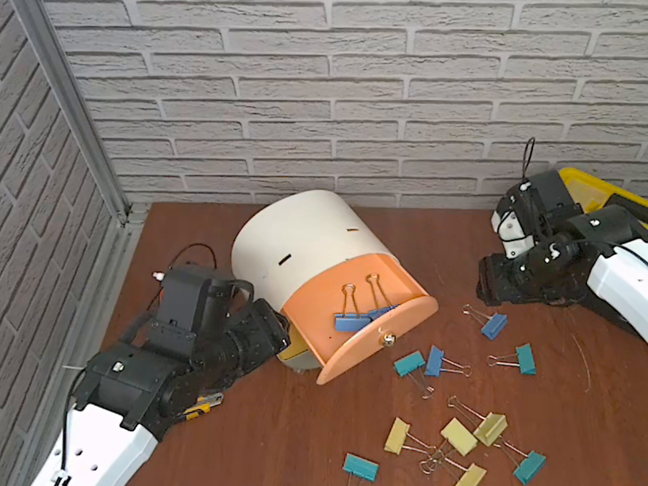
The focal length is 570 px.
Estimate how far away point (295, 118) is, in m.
1.10
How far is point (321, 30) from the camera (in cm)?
96.0
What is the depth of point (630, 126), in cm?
111.2
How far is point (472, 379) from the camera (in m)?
0.99
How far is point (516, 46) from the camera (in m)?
0.99
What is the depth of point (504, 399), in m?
0.96
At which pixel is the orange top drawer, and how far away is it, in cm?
(313, 313), 84.3 cm
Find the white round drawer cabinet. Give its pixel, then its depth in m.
(297, 235), 0.903 m
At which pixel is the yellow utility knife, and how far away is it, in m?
(205, 403), 0.935 m
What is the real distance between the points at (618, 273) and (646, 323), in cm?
5.3
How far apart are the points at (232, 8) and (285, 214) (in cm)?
35.2
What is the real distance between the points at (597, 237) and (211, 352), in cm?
40.8
